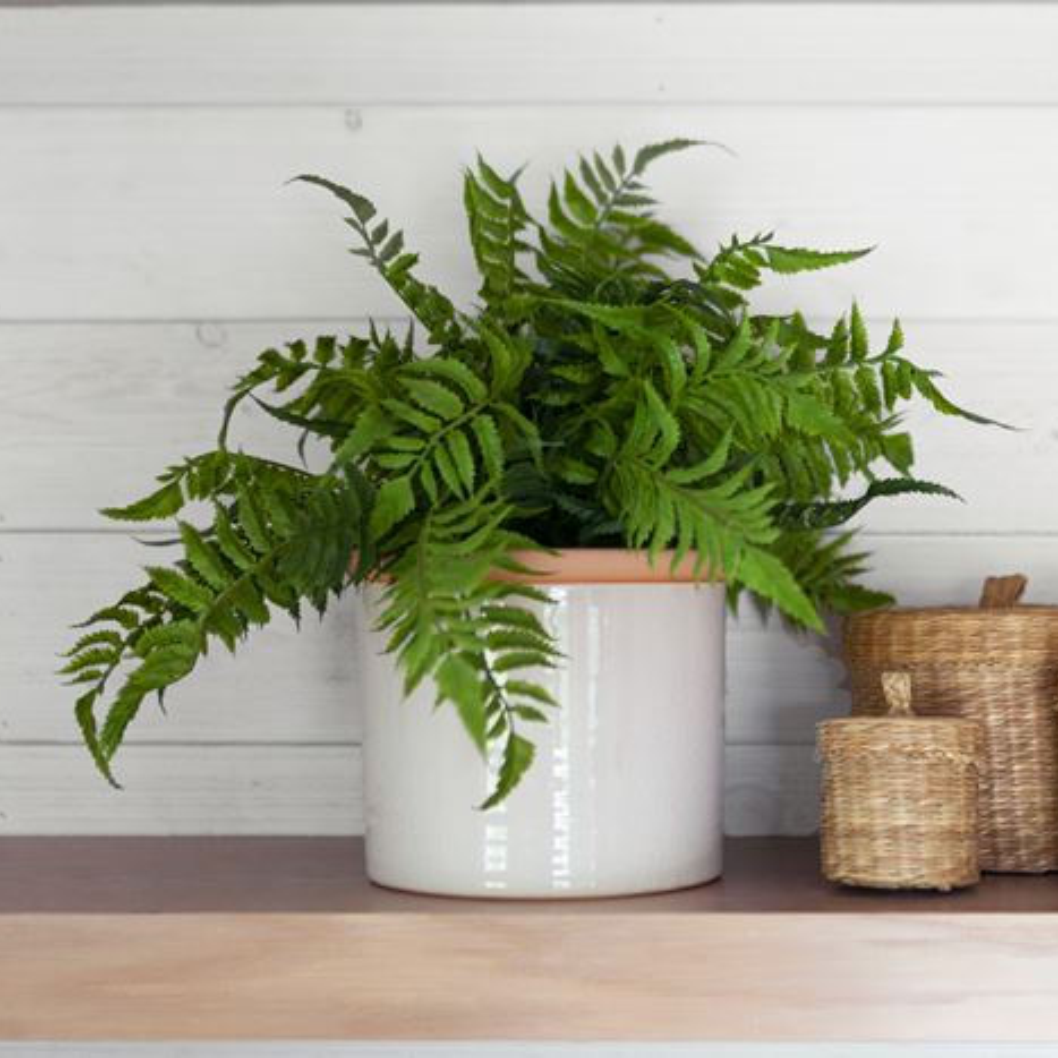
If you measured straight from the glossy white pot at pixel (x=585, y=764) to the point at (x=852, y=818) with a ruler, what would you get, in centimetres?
13
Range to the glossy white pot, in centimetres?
134
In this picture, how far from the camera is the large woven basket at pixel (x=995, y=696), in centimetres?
141
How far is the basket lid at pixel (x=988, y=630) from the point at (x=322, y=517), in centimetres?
34
